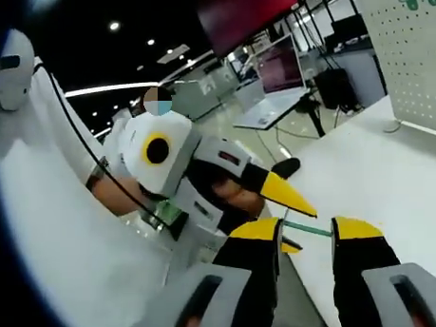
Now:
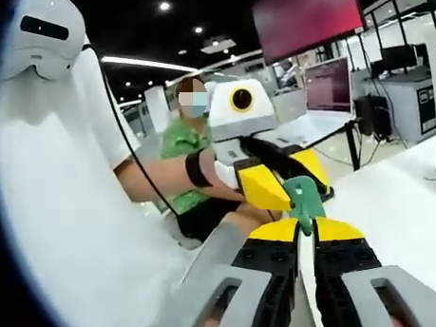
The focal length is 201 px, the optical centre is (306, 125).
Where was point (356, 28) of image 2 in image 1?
[292, 6]
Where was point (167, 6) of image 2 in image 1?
[117, 25]
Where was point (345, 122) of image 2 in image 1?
[300, 96]
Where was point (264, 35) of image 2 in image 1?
[211, 32]
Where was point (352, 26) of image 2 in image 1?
[289, 4]
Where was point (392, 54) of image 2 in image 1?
[343, 26]
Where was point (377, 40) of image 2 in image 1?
[328, 15]
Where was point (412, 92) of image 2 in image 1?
[368, 58]
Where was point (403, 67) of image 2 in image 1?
[357, 37]
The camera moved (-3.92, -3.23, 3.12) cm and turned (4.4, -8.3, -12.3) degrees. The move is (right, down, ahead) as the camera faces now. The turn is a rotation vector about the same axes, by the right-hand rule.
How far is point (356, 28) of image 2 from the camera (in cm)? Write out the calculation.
In image 1: (292, 6)
Lens distortion: too large to triangulate
Depth ~ 55.2 cm
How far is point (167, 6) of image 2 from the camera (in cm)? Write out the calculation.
In image 1: (117, 25)
Lens distortion: too large to triangulate
Depth ~ 218.0 cm
